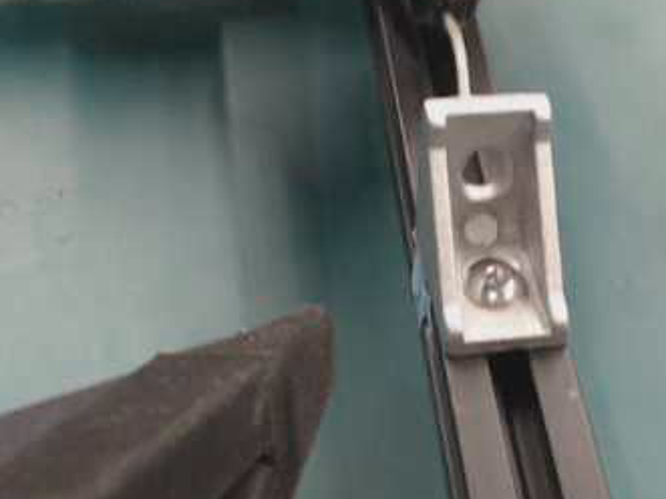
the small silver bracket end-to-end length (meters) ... 0.038
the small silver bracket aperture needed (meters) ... 0.021
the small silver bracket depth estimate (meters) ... 0.200
